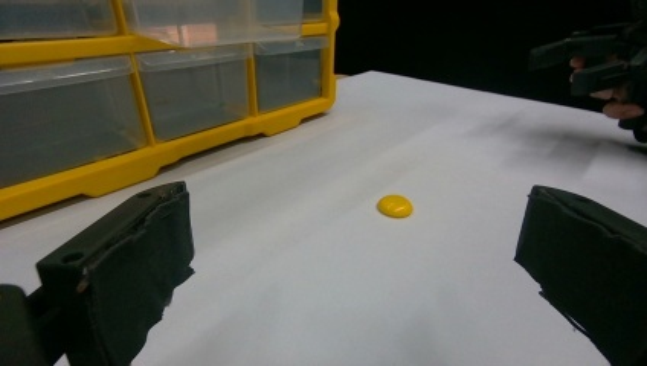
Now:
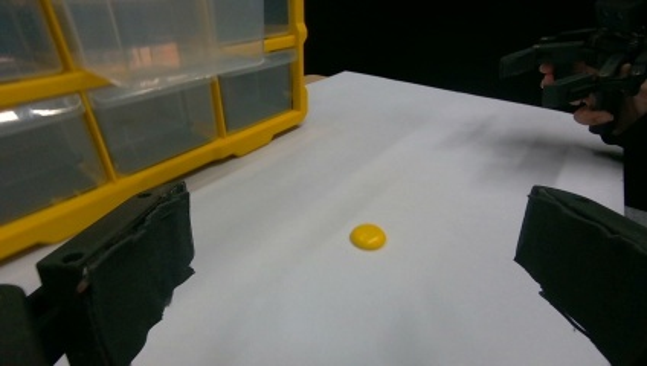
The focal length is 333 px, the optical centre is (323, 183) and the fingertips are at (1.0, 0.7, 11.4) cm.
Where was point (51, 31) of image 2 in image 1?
out of view
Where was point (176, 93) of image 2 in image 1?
[214, 68]
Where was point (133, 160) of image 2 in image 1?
[170, 130]
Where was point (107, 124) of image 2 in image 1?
[150, 91]
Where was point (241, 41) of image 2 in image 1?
[279, 24]
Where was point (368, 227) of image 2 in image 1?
[396, 197]
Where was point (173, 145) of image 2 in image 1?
[207, 118]
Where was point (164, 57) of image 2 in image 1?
[204, 33]
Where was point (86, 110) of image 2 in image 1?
[133, 71]
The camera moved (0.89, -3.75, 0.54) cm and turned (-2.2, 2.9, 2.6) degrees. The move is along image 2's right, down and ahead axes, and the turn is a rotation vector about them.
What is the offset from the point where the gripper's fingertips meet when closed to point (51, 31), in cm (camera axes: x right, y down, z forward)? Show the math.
Same point in image 1: out of view, so can't triangulate
Estimated depth ≈ 22.8 cm
Right of the camera ≈ -18.9 cm
Down from the camera ≈ -10.6 cm
Offset = (right, down, depth) - fingertips = (-18.9, -10.6, 22.8) - (1.0, 0.7, 11.4) = (-19.9, -11.3, 11.4) cm
Between the fingers? no
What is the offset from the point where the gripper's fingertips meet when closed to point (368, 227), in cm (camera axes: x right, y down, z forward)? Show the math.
Same point in image 1: (396, 197)
Lens distortion: small
Corrected for the turn = (396, 197) rotated by (2.2, -2.9, -2.6) degrees = (379, 181)
Disparity in y = 181 - 227 = -46 px
Pixels from centre = 181 - 183 = -2 px
Depth = (focal length · move down - pixels from centre · move ahead) / disparity = (333 · (-3.75) - (-2) · 0.54) / (-46) = (-1248.75 - (-1.08)) / (-46) = -1247.67 / (-46) = 27.1 cm
Right of the camera = (x - centre x) · depth / focal length = (368 - 323) · 27.1 / 333 = 3.7 cm
Down from the camera = (y - centre y) · depth / focal length = (227 - 183) · 27.1 / 333 = 3.6 cm
Offset = (right, down, depth) - fingertips = (3.7, 3.6, 27.1) - (1.0, 0.7, 11.4) = (2.7, 2.9, 15.7) cm
Between the fingers? no
